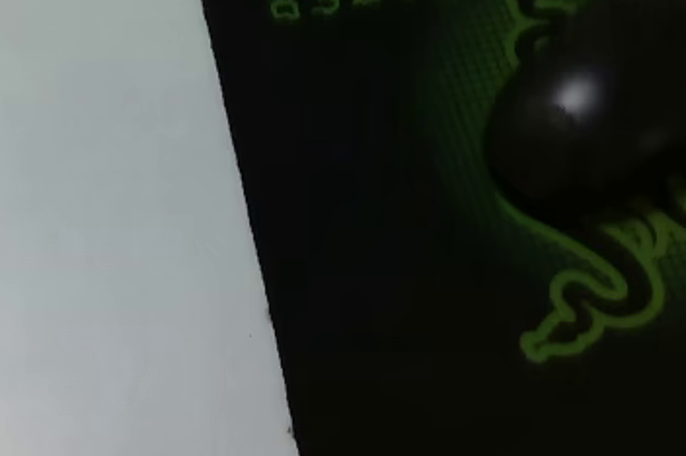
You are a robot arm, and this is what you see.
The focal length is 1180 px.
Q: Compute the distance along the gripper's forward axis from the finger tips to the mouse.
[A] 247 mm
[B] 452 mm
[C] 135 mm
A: [A]
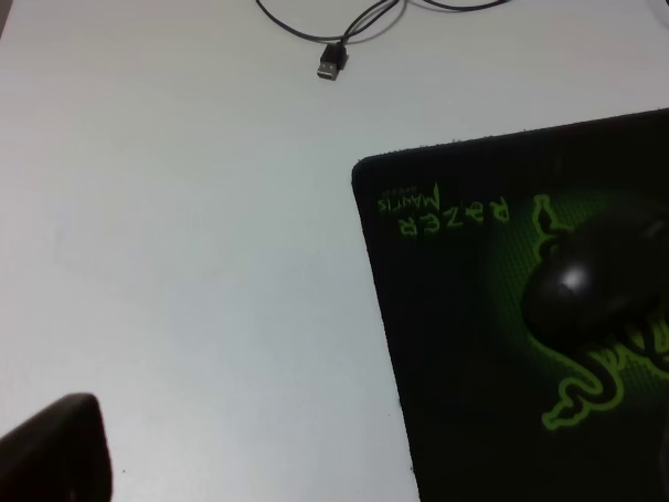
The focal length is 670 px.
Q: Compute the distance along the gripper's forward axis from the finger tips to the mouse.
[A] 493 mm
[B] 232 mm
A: [B]
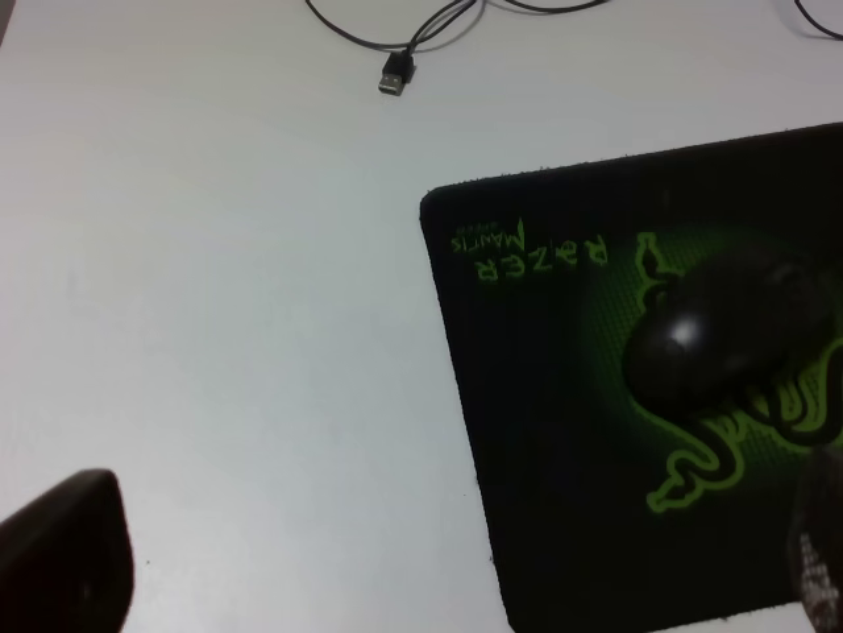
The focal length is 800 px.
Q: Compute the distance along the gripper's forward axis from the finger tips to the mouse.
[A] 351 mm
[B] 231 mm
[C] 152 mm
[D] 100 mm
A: [B]
